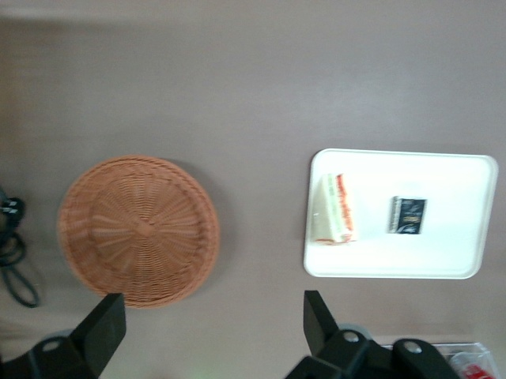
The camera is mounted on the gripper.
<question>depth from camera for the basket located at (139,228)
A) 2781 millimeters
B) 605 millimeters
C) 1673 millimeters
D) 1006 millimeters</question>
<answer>B) 605 millimeters</answer>
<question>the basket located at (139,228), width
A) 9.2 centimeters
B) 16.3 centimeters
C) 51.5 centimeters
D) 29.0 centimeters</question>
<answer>D) 29.0 centimeters</answer>
